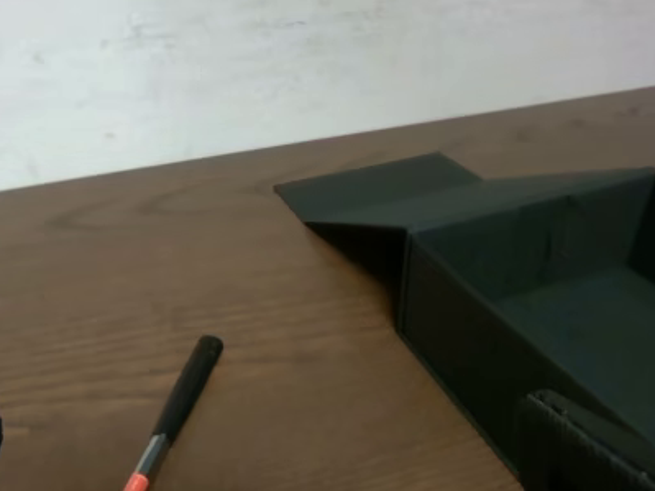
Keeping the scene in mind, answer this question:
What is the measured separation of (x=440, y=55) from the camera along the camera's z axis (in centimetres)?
65.2

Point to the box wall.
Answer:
[462,335]

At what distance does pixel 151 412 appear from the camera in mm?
305

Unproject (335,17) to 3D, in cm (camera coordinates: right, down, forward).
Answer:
(0.8, -24.7, 57.5)

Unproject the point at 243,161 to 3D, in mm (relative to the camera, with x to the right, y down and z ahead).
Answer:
(-97, -96, 602)

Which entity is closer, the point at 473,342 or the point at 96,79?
the point at 473,342

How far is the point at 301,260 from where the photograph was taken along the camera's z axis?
0.440 metres

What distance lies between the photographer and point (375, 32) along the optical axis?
23.73 inches

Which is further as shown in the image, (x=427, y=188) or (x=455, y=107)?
(x=455, y=107)

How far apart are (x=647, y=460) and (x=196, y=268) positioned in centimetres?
38.3

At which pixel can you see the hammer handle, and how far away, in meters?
(176, 416), 0.294 meters

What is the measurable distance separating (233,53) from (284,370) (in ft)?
1.183

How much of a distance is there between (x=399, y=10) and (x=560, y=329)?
1.300 feet

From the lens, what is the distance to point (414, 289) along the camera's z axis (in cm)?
33.8

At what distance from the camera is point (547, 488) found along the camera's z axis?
0.092 metres

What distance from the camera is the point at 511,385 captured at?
0.271 metres

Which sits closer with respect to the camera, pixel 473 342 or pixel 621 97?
pixel 473 342

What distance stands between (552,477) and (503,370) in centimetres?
19.0

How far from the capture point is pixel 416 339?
1.148ft
